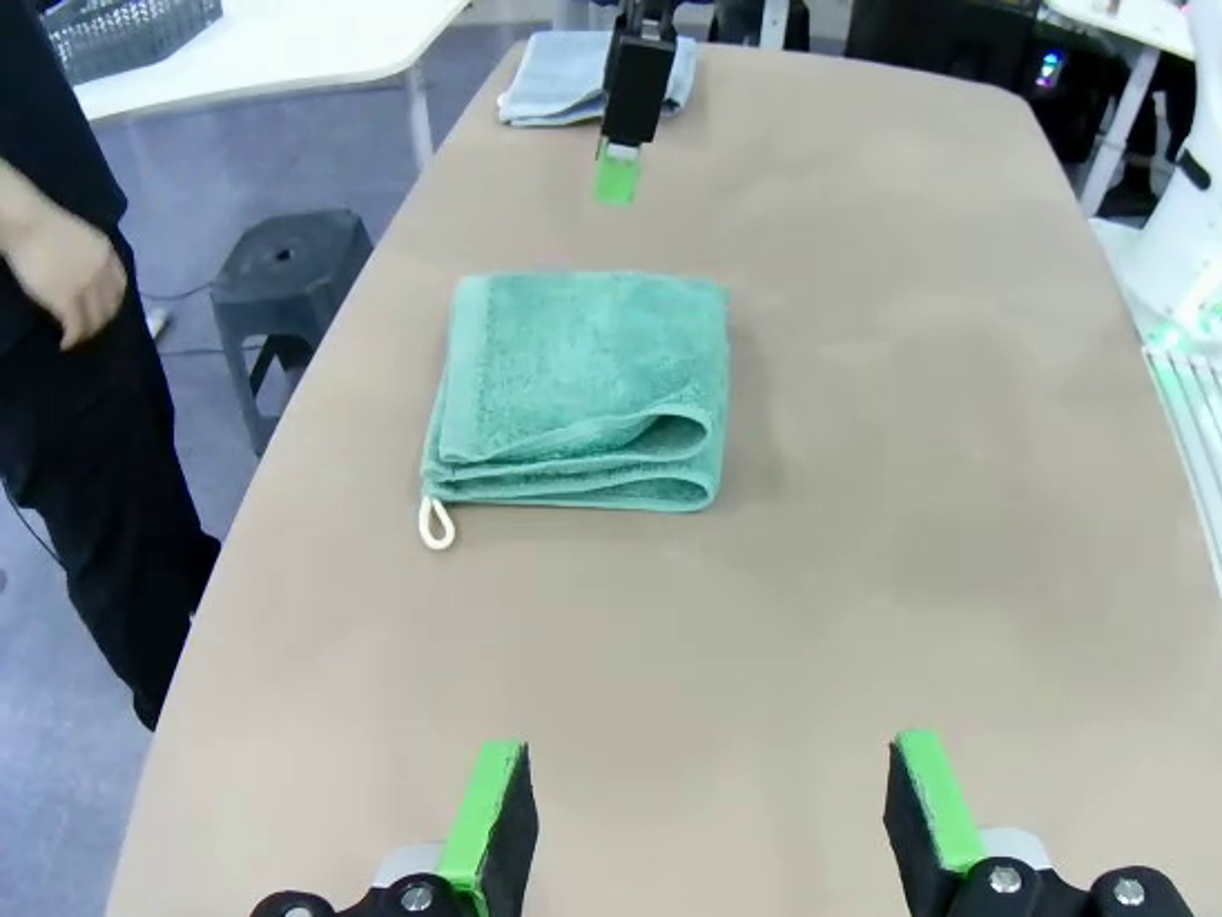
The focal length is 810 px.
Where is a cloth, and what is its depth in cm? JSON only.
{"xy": [558, 90], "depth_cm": 68.8}
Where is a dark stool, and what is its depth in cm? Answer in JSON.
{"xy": [284, 280], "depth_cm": 123.4}
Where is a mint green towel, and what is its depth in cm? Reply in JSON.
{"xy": [583, 396], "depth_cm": 45.8}
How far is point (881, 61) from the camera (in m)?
1.674
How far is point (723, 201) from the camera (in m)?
0.612
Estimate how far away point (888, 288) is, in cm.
56.4
